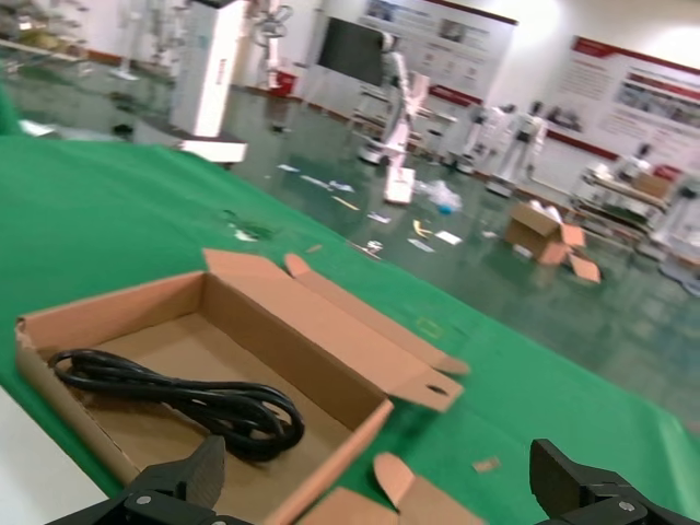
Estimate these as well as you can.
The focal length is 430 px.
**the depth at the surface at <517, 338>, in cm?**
68.6 centimeters

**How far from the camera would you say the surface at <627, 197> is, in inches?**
224.1 inches

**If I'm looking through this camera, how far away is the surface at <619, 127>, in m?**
5.674 meters

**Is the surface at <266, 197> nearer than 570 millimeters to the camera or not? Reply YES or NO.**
NO

